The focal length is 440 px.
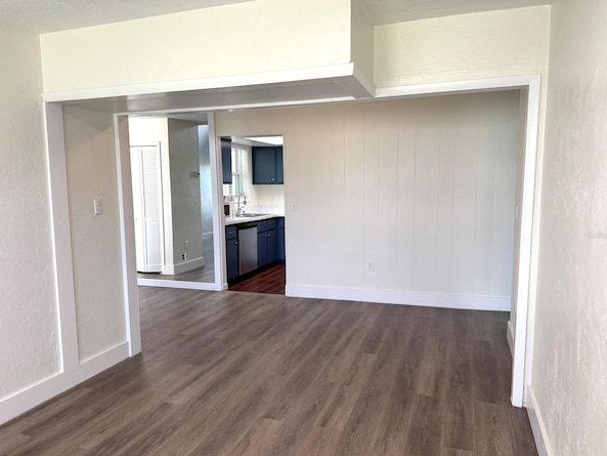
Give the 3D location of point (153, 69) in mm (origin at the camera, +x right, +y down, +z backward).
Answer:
(-874, -920, -2542)

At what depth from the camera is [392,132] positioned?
489 cm

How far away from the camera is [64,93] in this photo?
9.10ft

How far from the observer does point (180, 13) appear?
2449mm

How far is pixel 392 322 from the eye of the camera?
442cm

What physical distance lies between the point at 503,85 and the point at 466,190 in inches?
90.4

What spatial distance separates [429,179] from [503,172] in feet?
2.42

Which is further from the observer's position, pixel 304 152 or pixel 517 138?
pixel 304 152

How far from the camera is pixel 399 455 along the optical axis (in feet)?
7.45

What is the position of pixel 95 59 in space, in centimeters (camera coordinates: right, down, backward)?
(-128, -103, -269)

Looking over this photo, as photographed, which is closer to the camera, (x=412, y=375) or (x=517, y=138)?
(x=412, y=375)

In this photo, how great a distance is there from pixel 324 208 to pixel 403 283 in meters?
1.27

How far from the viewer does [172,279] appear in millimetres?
6305

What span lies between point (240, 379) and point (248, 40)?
2269mm

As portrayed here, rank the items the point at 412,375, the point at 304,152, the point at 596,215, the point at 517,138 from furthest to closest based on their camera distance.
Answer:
the point at 304,152
the point at 517,138
the point at 412,375
the point at 596,215

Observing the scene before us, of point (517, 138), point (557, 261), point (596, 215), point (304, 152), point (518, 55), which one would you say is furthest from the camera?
point (304, 152)

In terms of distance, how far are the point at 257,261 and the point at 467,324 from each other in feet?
11.3

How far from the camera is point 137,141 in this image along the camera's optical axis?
261 inches

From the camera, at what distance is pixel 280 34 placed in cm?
229

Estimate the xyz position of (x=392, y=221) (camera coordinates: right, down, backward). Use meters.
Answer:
(1.02, -0.07, -5.01)

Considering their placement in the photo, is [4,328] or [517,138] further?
[517,138]

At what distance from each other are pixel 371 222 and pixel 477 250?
3.89ft

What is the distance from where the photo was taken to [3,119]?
258 centimetres
